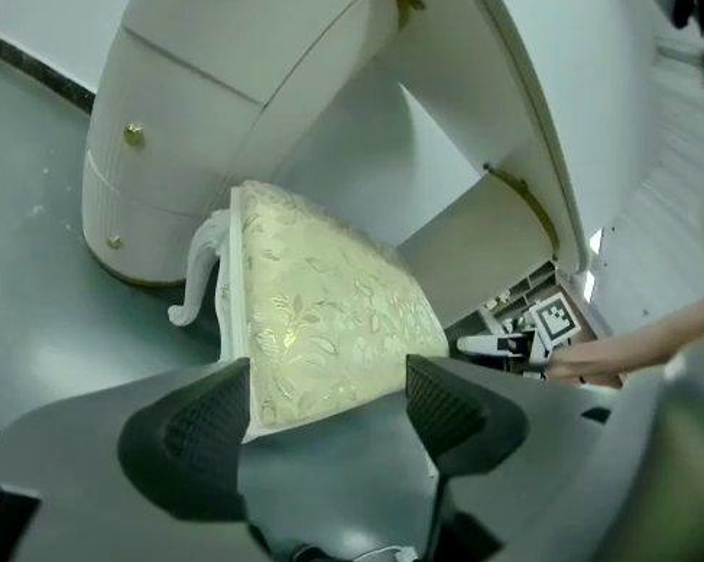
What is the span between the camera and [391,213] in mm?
901

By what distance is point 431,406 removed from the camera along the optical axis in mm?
76

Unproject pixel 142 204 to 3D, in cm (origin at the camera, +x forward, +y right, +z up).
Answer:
(23.1, -31.7, 10.7)

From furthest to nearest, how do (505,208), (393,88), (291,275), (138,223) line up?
(393,88), (505,208), (138,223), (291,275)

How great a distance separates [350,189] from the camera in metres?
0.788

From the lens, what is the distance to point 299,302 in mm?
160

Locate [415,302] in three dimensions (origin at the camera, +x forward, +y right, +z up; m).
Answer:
(0.331, 0.097, -0.034)

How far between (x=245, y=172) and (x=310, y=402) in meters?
0.327

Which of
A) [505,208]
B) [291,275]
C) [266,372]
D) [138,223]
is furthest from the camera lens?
[505,208]

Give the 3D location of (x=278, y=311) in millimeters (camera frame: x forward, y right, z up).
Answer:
(146, -50, -22)

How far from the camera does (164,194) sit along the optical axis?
0.775 feet

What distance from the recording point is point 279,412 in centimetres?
11.8

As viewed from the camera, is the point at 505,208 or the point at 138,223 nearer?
the point at 138,223

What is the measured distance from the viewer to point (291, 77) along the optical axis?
0.618 feet

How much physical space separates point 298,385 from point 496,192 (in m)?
0.548

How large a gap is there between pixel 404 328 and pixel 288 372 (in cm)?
15.6

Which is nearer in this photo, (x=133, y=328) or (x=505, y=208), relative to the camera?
(x=133, y=328)

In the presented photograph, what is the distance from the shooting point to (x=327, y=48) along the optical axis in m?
0.174

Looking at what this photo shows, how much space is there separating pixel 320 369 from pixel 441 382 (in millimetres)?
95

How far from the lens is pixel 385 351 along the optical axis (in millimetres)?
206

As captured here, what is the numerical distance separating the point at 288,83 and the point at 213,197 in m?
0.206

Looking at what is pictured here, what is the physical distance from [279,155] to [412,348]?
1.175 feet
